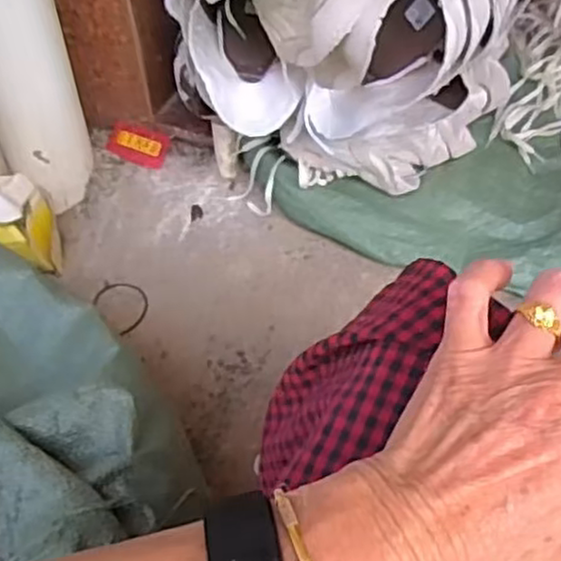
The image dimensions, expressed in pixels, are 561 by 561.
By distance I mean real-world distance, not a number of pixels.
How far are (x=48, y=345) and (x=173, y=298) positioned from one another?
27.5cm

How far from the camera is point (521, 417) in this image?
9.48 inches

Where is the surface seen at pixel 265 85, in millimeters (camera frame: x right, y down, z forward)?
(-12, -216, 845)

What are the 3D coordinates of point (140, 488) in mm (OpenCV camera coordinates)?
(-100, 153, 509)

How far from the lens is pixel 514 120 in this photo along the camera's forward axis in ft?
3.286

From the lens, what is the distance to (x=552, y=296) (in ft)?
0.848

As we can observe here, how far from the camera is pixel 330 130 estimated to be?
788mm

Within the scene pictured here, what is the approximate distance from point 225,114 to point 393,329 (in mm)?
540

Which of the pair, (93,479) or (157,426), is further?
(157,426)

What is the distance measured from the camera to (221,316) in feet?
2.909

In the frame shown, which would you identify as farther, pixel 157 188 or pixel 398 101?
pixel 157 188

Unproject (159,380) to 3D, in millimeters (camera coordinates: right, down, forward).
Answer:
(-141, 124, 853)

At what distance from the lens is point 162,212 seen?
3.227 feet

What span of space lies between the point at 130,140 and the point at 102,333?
0.500 meters

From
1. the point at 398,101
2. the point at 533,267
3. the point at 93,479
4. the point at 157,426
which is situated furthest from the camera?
the point at 533,267

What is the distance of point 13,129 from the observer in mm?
966

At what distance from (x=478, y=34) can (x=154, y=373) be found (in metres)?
0.517

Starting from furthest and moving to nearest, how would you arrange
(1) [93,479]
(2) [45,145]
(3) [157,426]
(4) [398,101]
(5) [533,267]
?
(2) [45,145] → (5) [533,267] → (4) [398,101] → (3) [157,426] → (1) [93,479]

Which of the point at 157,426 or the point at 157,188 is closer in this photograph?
the point at 157,426

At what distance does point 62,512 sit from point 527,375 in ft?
1.082

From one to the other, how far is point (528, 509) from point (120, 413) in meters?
0.375

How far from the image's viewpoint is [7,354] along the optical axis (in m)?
0.648

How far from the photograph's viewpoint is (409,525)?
23.2cm
